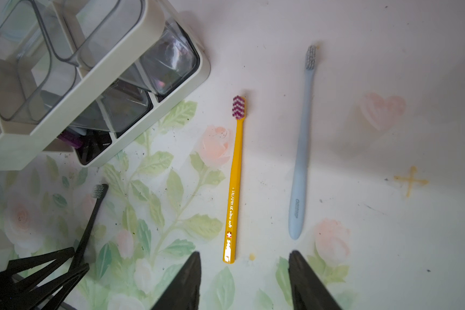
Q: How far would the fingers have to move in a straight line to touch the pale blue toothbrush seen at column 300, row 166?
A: The pale blue toothbrush seen at column 300, row 166 is 4.8 in away.
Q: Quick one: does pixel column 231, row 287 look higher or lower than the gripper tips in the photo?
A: In the photo, pixel column 231, row 287 appears lower than the gripper tips.
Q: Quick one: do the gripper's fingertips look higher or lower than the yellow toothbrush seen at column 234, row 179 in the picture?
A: In the picture, the gripper's fingertips appear lower than the yellow toothbrush seen at column 234, row 179.
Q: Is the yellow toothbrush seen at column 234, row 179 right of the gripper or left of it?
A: My answer: left.
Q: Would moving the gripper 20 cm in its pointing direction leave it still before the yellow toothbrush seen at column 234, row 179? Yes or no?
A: No.
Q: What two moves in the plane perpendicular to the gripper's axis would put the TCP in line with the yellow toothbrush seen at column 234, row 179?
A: The alignment correction needed for the yellow toothbrush seen at column 234, row 179 in gripper coordinates is 0.5 in to the left and 1.1 in down.
